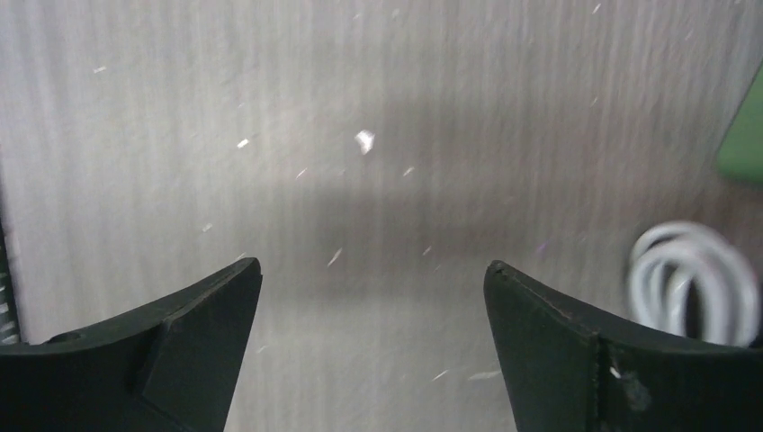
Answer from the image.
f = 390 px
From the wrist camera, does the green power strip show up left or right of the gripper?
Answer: Right
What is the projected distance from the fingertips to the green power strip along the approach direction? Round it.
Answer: Around 3 in
